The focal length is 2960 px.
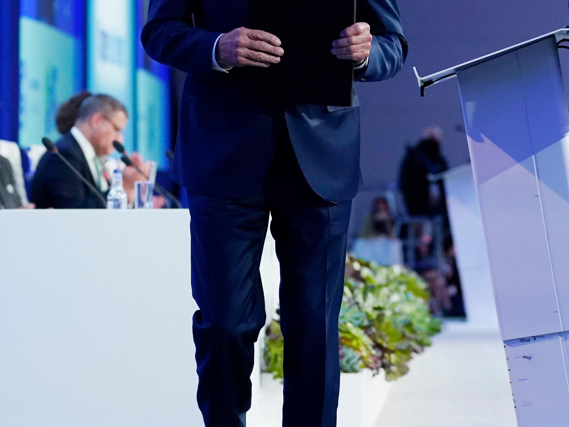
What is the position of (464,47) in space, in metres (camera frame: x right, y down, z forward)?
(1.98, -1.82, 32.42)

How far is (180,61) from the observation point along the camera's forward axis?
16.9 feet

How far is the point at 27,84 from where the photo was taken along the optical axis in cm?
1658

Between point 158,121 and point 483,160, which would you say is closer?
point 483,160

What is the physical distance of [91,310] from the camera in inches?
303

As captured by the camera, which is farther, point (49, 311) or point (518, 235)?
point (49, 311)

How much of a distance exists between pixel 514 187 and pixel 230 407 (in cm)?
63

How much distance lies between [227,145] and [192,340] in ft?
8.95

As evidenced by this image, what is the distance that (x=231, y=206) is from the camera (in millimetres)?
5128

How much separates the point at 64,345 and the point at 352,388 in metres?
1.45

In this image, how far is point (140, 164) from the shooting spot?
11.6 metres

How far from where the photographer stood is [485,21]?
106ft

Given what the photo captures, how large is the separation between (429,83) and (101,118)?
6.41m

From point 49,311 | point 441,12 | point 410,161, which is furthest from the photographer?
point 441,12

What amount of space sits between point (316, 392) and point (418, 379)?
814 centimetres

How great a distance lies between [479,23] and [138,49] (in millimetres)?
7365

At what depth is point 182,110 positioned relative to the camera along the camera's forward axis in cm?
522

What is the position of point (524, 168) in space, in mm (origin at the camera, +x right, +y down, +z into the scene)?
(422, -79, 5204)

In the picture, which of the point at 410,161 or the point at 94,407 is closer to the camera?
the point at 94,407

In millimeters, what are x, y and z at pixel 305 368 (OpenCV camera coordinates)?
(36, 269, 5167)

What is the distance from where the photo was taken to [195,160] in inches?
203

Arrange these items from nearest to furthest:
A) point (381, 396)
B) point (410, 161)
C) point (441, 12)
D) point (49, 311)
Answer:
point (49, 311), point (381, 396), point (410, 161), point (441, 12)

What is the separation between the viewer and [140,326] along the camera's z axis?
767 centimetres
